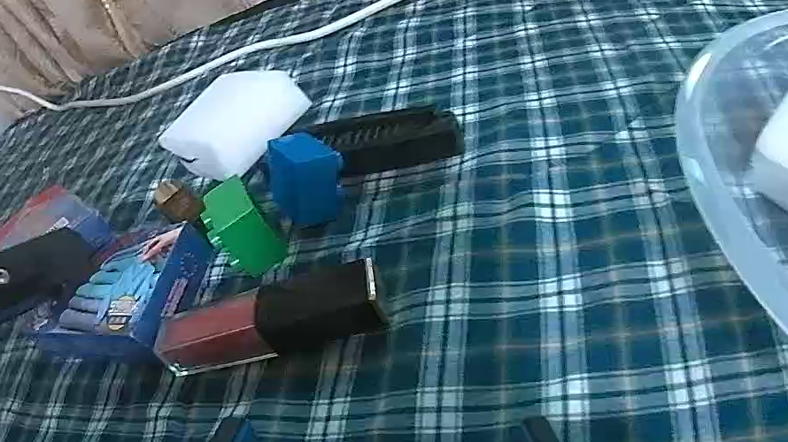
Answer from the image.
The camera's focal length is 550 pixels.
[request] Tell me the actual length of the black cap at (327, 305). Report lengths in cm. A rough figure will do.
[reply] about 4cm
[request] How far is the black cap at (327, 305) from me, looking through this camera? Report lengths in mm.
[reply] about 182mm
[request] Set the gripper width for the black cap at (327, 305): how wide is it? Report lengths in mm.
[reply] about 26mm
